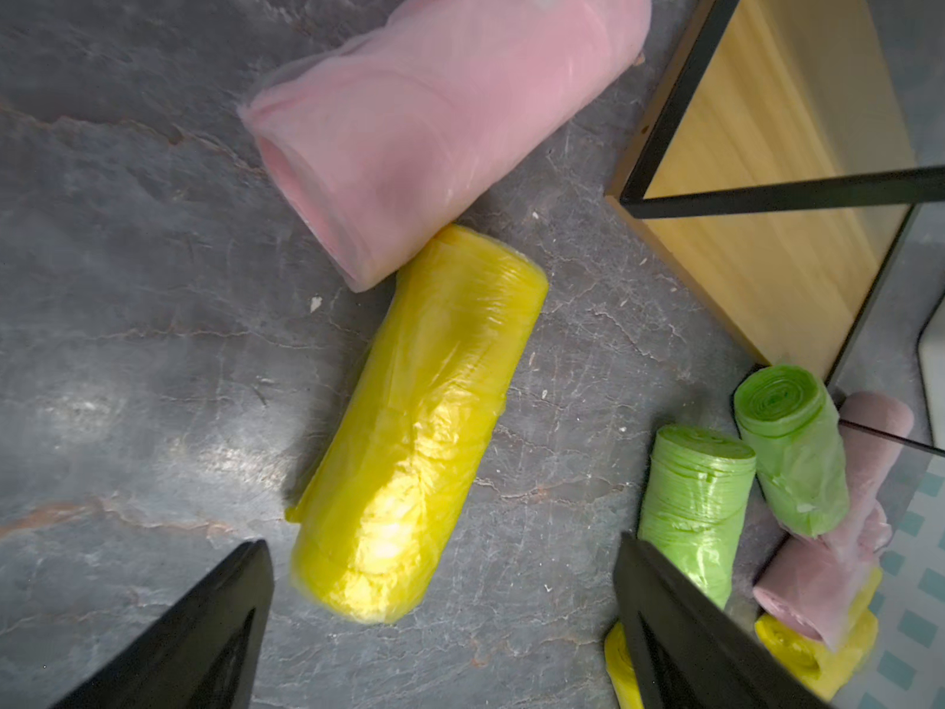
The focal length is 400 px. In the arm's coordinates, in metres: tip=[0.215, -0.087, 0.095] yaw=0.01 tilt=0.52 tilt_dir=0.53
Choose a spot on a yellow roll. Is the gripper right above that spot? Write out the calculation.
Yellow roll: pixel (417, 429)
Going straight down, the gripper lands at: (381, 480)
Error right in the picture ≈ 0.013 m
Error up in the picture ≈ 0.015 m
Picture right, in the arm's axes = (cos(yaw), sin(yaw)) = (cos(0.01), sin(0.01)) = (1.000, 0.010)
Picture up, in the arm's axes = (-sin(yaw), cos(yaw)) = (-0.010, 1.000)
Move = error right × picture right + error up × picture up = 0.013 × (1.000, 0.010) + 0.015 × (-0.010, 1.000) = (0.013, 0.015) m
Goal = tip + move = (0.215, -0.087) + (0.013, 0.015) = (0.228, -0.072) m
Length of the move = √(0.013² + 0.015²) = 0.01985 m
Lined up (within 0.02 m)? 0.01985 < 0.02, so yes
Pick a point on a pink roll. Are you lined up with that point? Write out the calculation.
Pink roll: pixel (436, 122)
Going straight down, the gripper lands at: (381, 480)
Error right in the picture ≈ 0.018 m
Error up in the picture ≈ 0.103 m
Picture right, in the arm's axes = (cos(yaw), sin(yaw)) = (cos(0.01), sin(0.01)) = (1.000, 0.010)
Picture up, in the arm's axes = (-sin(yaw), cos(yaw)) = (-0.010, 1.000)
Move = error right × picture right + error up × picture up = 0.018 × (1.000, 0.010) + 0.103 × (-0.010, 1.000) = (0.017, 0.103) m
Goal = tip + move = (0.215, -0.087) + (0.017, 0.103) = (0.232, 0.016) m
Length of the move = √(0.017² + 0.103²) = 0.104 m
Lined up (within 0.02 m)? 0.104 ≥ 0.02, so no
